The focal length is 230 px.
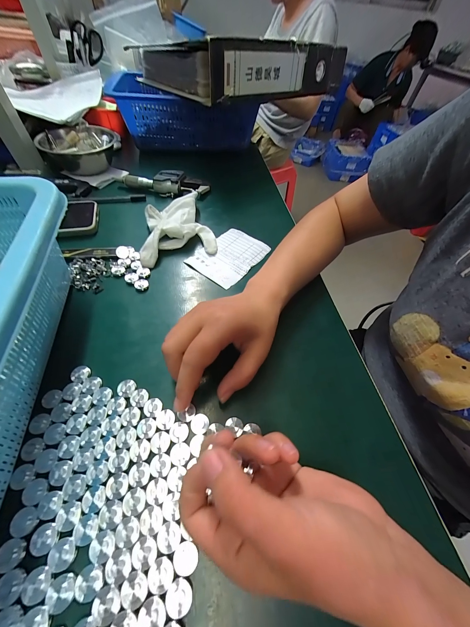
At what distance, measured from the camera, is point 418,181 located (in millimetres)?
200

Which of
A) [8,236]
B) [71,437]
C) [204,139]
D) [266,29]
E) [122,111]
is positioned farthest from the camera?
[266,29]

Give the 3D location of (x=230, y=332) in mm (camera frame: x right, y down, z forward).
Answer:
(-4, 15, 177)

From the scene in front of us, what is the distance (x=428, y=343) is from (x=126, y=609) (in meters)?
0.28

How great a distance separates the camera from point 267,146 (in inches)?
45.92

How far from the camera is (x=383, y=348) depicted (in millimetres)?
293

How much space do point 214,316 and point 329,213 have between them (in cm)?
21.2

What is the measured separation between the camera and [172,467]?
17.0cm

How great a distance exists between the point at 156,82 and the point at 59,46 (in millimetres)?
285

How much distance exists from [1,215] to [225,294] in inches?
9.17

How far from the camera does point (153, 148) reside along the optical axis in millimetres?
492

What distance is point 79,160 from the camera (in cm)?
38.5

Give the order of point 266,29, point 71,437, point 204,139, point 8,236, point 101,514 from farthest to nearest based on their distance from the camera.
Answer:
point 266,29 > point 204,139 > point 8,236 > point 71,437 > point 101,514

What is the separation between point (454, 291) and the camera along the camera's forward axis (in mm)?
178

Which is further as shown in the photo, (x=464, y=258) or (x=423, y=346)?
(x=423, y=346)

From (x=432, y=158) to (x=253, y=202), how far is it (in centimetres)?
28.2

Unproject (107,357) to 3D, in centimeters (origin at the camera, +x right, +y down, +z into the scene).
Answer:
(-12.5, 4.3, 22.1)

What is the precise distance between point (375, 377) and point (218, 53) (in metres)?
0.52

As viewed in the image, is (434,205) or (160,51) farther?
(160,51)

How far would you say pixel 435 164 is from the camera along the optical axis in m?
0.18

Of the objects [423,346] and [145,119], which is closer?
[423,346]

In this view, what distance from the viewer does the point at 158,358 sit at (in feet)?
0.73

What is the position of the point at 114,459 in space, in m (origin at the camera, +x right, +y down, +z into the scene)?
(-0.090, 0.110, 0.170)
